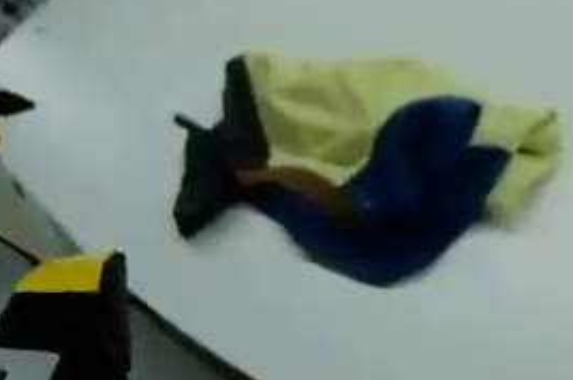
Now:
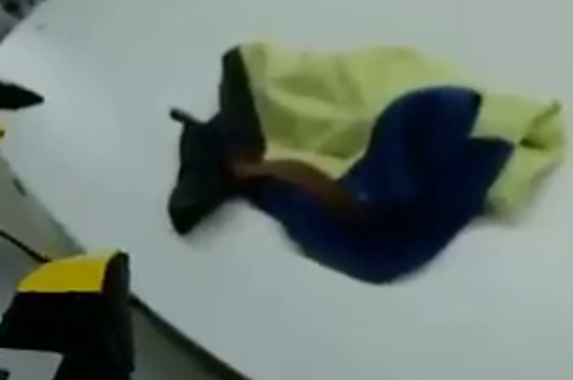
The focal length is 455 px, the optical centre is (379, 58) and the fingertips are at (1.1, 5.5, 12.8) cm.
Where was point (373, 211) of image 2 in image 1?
[376, 217]
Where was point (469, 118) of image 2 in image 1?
[468, 127]
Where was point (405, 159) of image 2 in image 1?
[406, 167]
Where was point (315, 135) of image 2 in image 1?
[318, 144]
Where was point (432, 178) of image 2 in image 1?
[433, 185]
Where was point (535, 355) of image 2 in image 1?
[535, 356]
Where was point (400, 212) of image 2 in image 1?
[402, 218]
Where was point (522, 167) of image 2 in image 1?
[520, 174]
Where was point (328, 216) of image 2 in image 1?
[331, 222]
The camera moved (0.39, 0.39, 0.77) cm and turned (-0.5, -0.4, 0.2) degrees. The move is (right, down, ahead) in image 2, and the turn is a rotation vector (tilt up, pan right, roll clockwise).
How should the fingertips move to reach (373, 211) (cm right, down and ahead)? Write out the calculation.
In image 1: (376, 217)
Lens distortion: small
Corrected for the turn = (376, 217) rotated by (0.5, 0.4, -0.2) degrees = (380, 213)
Parallax in x = 380 - 373 = 7 px, too small to triangulate
Depth ≈ 26.2 cm
Right of the camera ≈ -0.4 cm
Down from the camera ≈ 9.2 cm
Offset = (right, down, depth) - fingertips = (-0.4, 9.2, 26.2) - (1.1, 5.5, 12.8) = (-1.5, 3.7, 13.4) cm
Between the fingers? no
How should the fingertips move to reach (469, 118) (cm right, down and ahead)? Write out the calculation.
In image 1: (468, 127)
Lens distortion: small
Corrected for the turn = (468, 127) rotated by (0.5, 0.4, -0.2) degrees = (471, 123)
Parallax in y = 123 - 118 = 5 px, too small to triangulate
Depth ≈ 26.7 cm
Right of the camera = (x - centre x) * depth / focal length = (469 - 379) * 26.7 / 455 = 5.3 cm
Down from the camera = (y - centre y) * depth / focal length = (118 - 58) * 26.7 / 455 = 3.5 cm
Offset = (right, down, depth) - fingertips = (5.3, 3.5, 26.7) - (1.1, 5.5, 12.8) = (4.2, -2.0, 13.9) cm
Between the fingers? no
